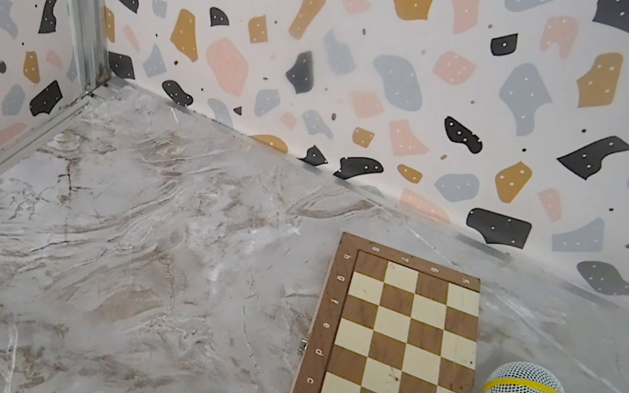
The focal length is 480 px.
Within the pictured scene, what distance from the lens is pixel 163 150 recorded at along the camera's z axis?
0.544 metres

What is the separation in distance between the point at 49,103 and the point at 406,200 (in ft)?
1.504

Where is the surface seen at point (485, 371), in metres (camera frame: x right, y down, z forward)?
(0.134, 0.138, 0.443)

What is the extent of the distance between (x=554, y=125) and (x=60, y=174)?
0.465 metres

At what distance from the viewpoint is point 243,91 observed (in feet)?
2.012

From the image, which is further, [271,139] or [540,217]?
[271,139]

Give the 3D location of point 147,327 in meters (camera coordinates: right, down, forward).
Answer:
(-0.138, 0.102, 0.379)

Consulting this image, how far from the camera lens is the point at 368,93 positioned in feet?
1.838

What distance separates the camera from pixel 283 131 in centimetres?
61.7

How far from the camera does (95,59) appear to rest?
2.074ft

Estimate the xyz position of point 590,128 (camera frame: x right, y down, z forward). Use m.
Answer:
(0.215, -0.046, 0.504)

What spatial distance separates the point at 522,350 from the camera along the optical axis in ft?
1.544

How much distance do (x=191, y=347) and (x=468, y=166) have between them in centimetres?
33.0

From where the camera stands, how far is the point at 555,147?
52.2cm

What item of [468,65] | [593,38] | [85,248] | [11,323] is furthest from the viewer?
[468,65]

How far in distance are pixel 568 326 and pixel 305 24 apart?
14.24 inches

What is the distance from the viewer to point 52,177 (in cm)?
47.2

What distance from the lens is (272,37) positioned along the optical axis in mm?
567

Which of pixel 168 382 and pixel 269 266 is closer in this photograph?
pixel 168 382

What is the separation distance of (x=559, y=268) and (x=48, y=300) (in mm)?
500

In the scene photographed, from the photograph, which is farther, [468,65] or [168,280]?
[468,65]

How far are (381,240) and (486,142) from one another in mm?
125

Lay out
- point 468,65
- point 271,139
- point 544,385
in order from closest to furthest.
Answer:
point 544,385 → point 468,65 → point 271,139
